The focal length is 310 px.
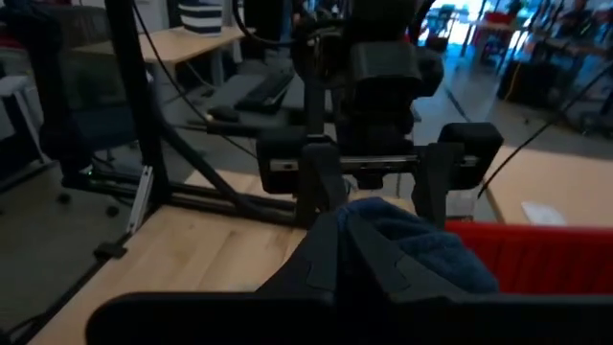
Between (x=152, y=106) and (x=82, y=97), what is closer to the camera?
(x=152, y=106)

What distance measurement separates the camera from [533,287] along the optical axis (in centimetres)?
45.9

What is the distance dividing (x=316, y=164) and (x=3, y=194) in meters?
2.736

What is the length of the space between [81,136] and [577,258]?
3.322ft

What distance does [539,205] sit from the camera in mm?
777

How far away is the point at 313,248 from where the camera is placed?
0.079 meters

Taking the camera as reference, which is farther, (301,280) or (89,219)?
(89,219)

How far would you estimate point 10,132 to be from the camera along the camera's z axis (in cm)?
209.8

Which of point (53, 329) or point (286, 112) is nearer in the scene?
point (53, 329)

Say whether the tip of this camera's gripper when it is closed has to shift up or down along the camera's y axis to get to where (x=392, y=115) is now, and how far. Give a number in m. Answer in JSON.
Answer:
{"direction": "up", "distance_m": 0.064}

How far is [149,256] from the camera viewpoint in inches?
24.88

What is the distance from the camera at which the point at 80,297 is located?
1.777 ft

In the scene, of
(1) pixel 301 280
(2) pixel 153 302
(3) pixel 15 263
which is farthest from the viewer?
(3) pixel 15 263

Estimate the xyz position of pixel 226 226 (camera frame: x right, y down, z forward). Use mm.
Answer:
(-189, 122, 721)

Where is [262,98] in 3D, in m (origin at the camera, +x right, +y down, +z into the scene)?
(-0.173, -0.288, 1.187)

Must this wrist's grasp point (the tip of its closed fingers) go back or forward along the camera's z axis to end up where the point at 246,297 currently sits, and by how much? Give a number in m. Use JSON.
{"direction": "back", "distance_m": 0.073}

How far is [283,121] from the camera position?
3.555 feet

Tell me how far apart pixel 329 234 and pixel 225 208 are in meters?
0.698

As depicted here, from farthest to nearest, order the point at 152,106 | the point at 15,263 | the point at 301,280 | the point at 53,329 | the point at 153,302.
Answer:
the point at 15,263, the point at 152,106, the point at 53,329, the point at 301,280, the point at 153,302

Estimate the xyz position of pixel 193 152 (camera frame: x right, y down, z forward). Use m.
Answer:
(-0.252, -0.047, 0.685)

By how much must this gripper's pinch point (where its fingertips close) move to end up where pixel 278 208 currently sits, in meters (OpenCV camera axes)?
(-0.084, 0.066, 0.654)

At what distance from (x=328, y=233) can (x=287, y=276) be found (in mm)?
27

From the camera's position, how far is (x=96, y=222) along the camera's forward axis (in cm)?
186.7

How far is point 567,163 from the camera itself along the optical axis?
988 mm

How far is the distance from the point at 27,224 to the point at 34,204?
0.221 meters

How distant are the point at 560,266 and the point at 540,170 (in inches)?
24.72

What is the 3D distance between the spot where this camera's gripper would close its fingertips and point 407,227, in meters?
0.038
